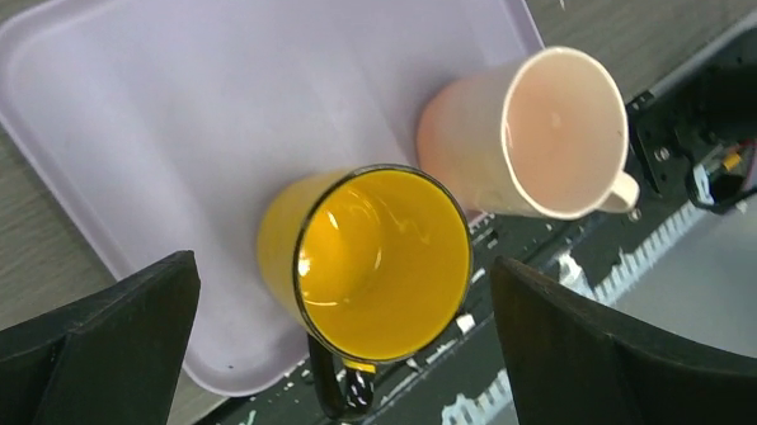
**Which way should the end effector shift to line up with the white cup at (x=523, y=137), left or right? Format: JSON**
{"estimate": "right"}

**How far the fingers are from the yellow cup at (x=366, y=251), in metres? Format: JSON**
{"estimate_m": 0.142}

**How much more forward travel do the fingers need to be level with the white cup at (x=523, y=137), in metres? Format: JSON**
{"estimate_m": 0.155}

